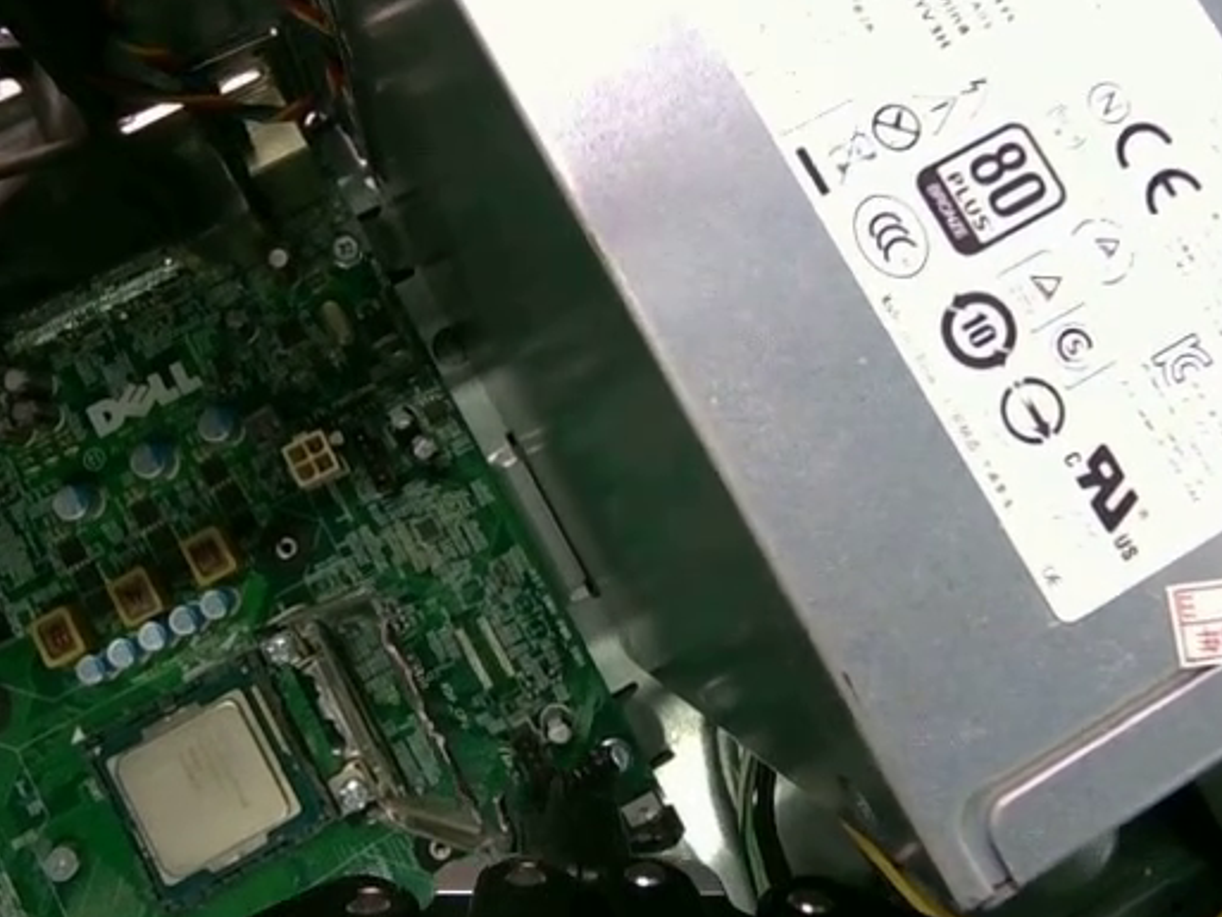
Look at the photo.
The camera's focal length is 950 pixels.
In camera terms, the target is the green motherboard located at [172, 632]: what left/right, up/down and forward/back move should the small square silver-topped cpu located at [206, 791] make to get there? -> Left by 0.9 centimeters, up by 3.3 centimeters, forward by 0.6 centimeters
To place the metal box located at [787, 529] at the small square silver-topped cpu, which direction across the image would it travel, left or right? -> Left
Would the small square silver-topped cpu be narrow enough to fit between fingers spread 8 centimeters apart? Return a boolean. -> True
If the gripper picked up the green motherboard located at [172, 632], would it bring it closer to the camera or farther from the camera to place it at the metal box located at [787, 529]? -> Closer
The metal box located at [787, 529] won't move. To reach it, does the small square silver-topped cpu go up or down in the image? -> Up
